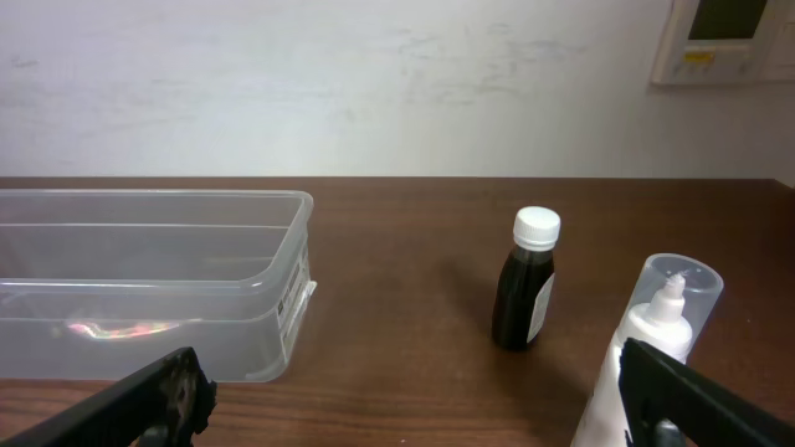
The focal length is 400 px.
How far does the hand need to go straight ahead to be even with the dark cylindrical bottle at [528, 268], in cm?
17.5 centimeters

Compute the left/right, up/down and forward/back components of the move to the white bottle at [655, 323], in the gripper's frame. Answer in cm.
11.3 centimeters to the right, 4.1 centimeters down, 6.8 centimeters forward

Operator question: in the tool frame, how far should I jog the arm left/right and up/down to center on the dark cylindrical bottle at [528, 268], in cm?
9.4 centimeters to the right, 7.8 centimeters down

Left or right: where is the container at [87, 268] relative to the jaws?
left

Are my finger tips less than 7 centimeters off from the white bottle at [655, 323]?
no

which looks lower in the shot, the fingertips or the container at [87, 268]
the fingertips

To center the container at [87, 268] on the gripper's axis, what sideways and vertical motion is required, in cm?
30.2 centimeters to the left, 13.3 centimeters down

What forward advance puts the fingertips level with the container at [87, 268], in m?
0.263 meters

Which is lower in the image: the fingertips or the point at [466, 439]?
the point at [466, 439]

